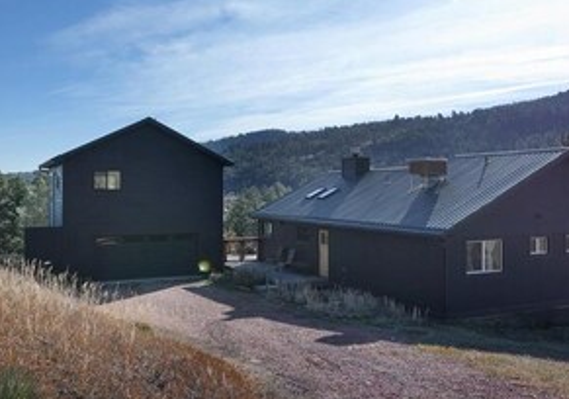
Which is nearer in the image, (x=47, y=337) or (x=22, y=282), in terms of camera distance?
(x=47, y=337)

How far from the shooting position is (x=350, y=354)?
413 inches

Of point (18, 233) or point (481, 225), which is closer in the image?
point (481, 225)

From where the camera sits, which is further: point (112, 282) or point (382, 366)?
point (112, 282)

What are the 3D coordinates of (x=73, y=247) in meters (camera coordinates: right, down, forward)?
(-7.98, 1.82, 23.04)

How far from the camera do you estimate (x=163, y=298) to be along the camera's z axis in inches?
752

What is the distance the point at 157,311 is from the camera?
15952mm

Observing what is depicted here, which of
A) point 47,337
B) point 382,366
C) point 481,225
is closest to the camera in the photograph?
point 47,337

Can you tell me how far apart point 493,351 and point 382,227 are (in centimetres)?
677

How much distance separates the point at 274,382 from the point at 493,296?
11.4 meters

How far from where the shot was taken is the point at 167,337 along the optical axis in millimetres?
10983

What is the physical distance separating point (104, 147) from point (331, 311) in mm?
11603

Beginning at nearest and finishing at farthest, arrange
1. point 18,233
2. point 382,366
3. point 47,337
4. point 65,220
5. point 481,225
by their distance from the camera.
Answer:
point 47,337, point 382,366, point 481,225, point 65,220, point 18,233

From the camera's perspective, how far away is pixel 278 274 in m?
23.6

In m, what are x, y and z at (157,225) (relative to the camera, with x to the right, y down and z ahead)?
(-5.12, 1.07, 24.52)

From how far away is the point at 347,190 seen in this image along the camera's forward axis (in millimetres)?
24541

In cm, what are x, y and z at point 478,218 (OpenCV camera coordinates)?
(558, 54, 1719)

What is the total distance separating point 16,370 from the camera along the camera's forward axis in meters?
5.56

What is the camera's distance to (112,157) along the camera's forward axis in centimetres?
2361

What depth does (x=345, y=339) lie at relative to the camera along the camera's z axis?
1266 centimetres

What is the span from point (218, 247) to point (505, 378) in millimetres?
18131

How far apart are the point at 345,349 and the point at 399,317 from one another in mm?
5798

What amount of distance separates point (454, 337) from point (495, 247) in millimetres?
4631
